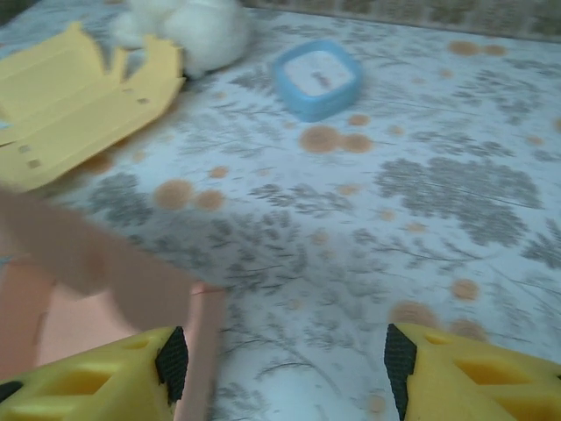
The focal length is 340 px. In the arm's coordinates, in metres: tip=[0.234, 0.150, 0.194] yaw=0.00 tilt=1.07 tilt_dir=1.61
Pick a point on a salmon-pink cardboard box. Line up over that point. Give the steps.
Salmon-pink cardboard box: pixel (49, 302)
Where the gripper would land: (305, 411)
Offset right in the image ≈ -0.203 m
Offset up in the image ≈ 0.076 m
Image right, in the arm's axes = (cos(yaw), sin(yaw)) = (cos(0.00), sin(0.00)) = (1.000, 0.000)
Image up, in the arm's axes = (-sin(yaw), cos(yaw)) = (0.000, 1.000)
Move = offset right × image right + offset up × image up = -0.203 × (1.000, 0.000) + 0.076 × (0.000, 1.000) = (-0.203, 0.076) m
Goal = tip + move = (0.234, 0.150) + (-0.203, 0.076) = (0.031, 0.226) m
Distance to move = √((-0.203)² + 0.076²) = 0.217 m
Already lined up (within 0.02 m)? 0.217 ≥ 0.02, so no
